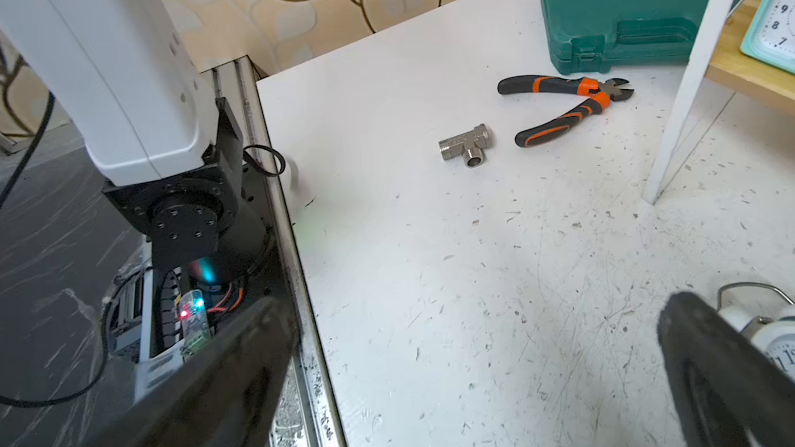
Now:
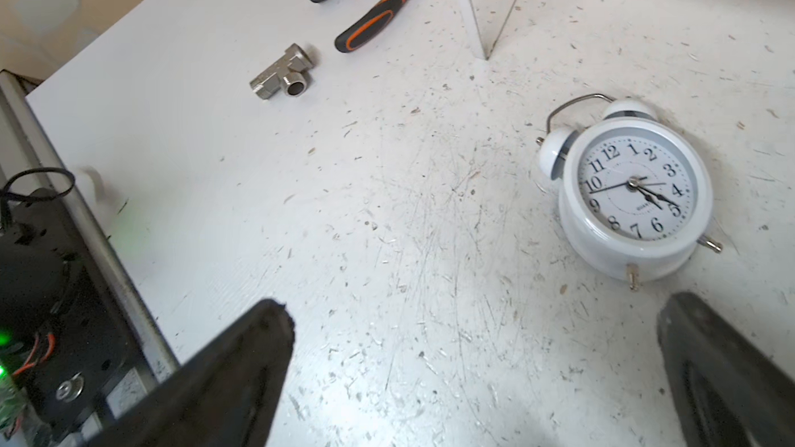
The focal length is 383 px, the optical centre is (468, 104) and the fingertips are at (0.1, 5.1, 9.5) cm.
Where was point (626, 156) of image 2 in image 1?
out of view
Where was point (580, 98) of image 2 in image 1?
[752, 283]
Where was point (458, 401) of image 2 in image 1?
out of view
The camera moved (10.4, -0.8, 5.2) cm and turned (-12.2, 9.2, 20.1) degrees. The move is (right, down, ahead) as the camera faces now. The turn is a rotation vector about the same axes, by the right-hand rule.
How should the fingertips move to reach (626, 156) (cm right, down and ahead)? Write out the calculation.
In image 1: out of view, so can't triangulate
Estimated depth ≈ 24.2 cm
Right of the camera ≈ 10.0 cm
Down from the camera ≈ 3.1 cm
From the fingertips = (right, down, depth) - fingertips = (10.0, 3.1, 24.2) - (0.1, 5.1, 9.5) = (9.9, -2.0, 14.7) cm
Between the fingers? no
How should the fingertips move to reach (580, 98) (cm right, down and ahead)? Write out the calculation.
In image 1: (752, 283)
Lens distortion: small
Without the rotation = (752, 283) rotated by (12.2, -9.2, -20.1) degrees = (681, 99)
Parallax in x = 681 - 580 = 101 px
Pixels from centre = 681 - 468 = 213 px
Depth = (focal length · move right - pixels from centre · move ahead) / parallax = (383 · 10.4 - 213 · 5.2) / 101 = (3983.2 - 1107.6) / 101 = 2875.6 / 101 = 28.5 cm
Right of the camera = (x - centre x) · depth / focal length = (580 - 468) · 28.5 / 383 = 8.3 cm
Down from the camera = (y - centre y) · depth / focal length = (98 - 104) · 28.5 / 383 = -0.4 cm
From the fingertips = (right, down, depth) - fingertips = (8.3, -0.4, 28.5) - (0.1, 5.1, 9.5) = (8.2, -5.5, 19.0) cm
Between the fingers? no
